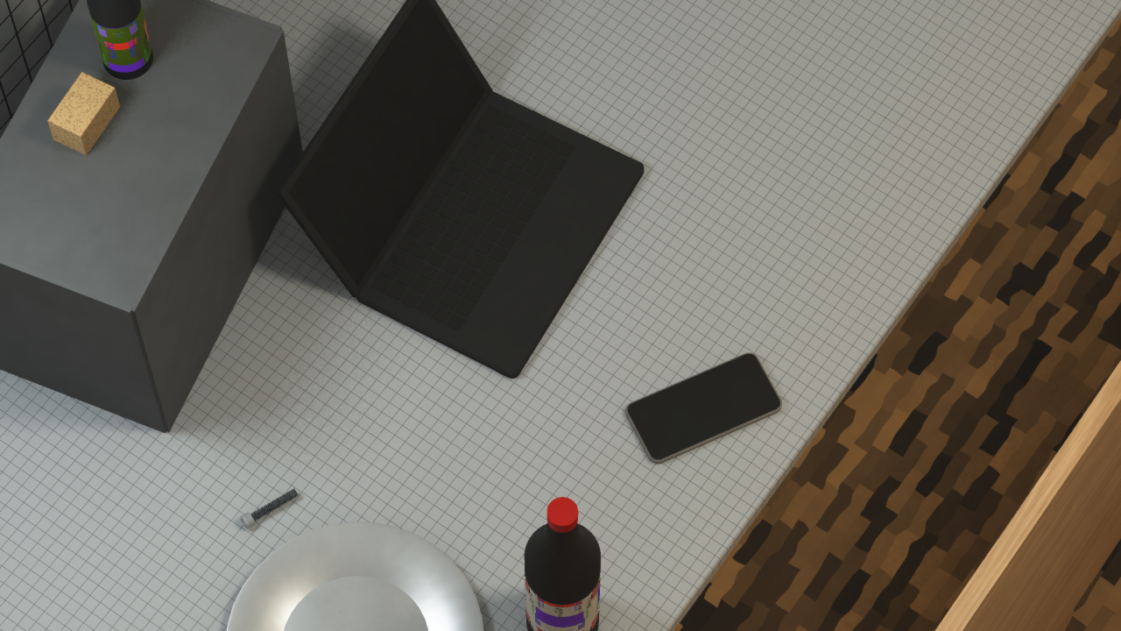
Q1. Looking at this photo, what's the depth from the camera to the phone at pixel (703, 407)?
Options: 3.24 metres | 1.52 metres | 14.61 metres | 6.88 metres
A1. 3.24 metres

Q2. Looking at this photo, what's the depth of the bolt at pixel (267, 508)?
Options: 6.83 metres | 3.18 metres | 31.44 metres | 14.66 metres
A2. 3.18 metres

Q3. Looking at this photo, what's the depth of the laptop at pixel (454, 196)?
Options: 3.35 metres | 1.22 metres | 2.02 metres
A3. 3.35 metres

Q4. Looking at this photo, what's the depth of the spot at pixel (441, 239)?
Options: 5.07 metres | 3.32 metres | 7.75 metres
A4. 3.32 metres

